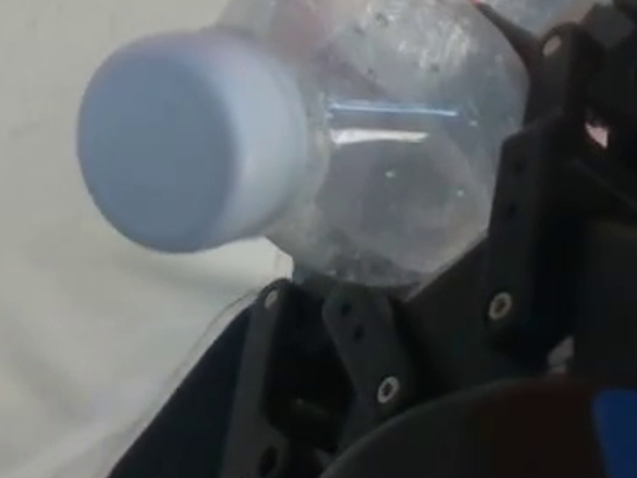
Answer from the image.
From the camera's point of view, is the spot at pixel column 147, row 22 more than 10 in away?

Yes.

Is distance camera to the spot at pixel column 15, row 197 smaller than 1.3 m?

Yes.

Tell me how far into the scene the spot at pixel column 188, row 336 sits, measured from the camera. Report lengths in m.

I'd say 0.769 m.

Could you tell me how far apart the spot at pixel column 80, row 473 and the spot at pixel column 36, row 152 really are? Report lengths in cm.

About 41.8 cm.

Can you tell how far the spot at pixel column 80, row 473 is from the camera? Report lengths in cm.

I'd say 85.6 cm.

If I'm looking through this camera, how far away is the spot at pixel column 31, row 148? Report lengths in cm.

About 50.0 cm.

